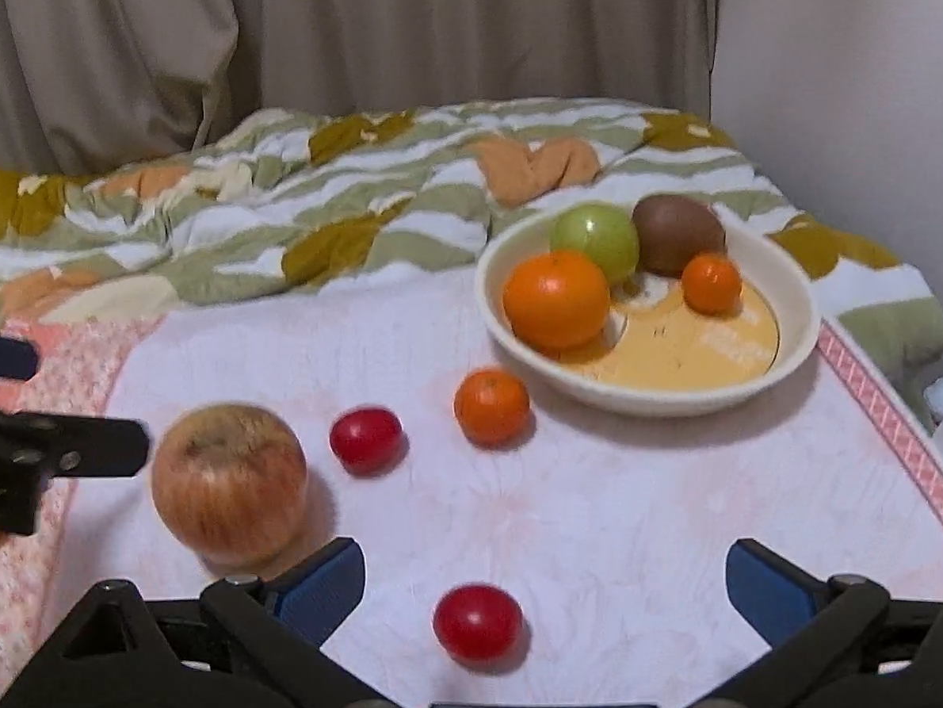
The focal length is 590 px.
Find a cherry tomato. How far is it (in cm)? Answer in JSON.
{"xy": [366, 437], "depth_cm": 26.6}
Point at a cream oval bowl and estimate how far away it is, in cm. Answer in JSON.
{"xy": [766, 265], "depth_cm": 36.1}
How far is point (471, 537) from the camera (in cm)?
25.2
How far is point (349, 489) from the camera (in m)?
0.268
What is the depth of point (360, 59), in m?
1.206
